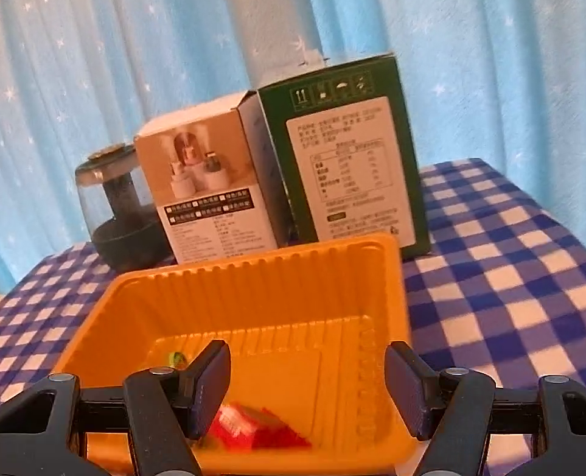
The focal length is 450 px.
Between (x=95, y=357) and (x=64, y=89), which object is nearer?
(x=95, y=357)

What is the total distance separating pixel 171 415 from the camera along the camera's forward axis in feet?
0.249

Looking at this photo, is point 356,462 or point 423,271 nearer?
point 356,462

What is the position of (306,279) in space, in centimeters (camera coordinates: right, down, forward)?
(1.1, 3.5, 39.0)

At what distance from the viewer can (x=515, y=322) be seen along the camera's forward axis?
1.085 ft

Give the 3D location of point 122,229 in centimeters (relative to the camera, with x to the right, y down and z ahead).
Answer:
(-23.7, -1.2, 60.4)

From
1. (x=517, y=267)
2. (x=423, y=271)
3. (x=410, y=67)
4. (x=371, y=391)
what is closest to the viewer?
(x=371, y=391)

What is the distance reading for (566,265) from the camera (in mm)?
363

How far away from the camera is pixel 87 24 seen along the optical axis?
76.7 cm

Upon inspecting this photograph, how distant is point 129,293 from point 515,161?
0.643m

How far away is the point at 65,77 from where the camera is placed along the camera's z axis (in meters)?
0.849

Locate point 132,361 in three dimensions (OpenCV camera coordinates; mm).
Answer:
(-151, 115, 399)

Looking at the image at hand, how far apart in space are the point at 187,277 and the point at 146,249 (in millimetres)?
214

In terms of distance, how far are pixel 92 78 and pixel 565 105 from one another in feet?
2.875

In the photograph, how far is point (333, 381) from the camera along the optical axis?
33.5 centimetres

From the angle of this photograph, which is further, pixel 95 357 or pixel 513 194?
pixel 513 194

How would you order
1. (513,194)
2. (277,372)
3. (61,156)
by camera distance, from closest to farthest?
(277,372), (513,194), (61,156)

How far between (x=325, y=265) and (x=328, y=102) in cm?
14.3

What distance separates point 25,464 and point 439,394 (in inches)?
3.15

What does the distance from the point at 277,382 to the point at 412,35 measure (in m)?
0.530

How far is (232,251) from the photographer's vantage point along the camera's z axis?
1.811 feet

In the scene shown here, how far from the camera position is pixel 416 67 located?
0.641 meters

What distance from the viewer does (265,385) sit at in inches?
13.81
